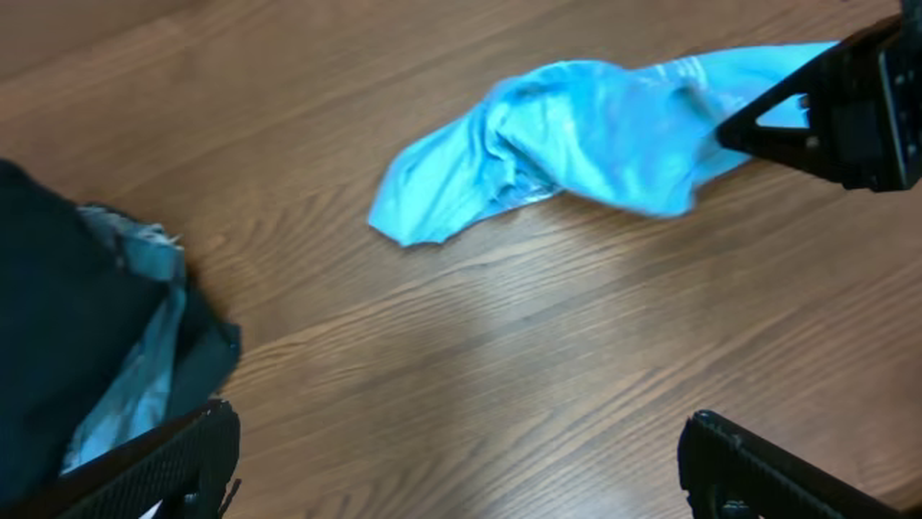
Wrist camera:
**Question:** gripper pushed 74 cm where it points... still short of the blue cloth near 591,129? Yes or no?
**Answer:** No.

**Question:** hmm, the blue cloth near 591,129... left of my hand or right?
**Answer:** Right.

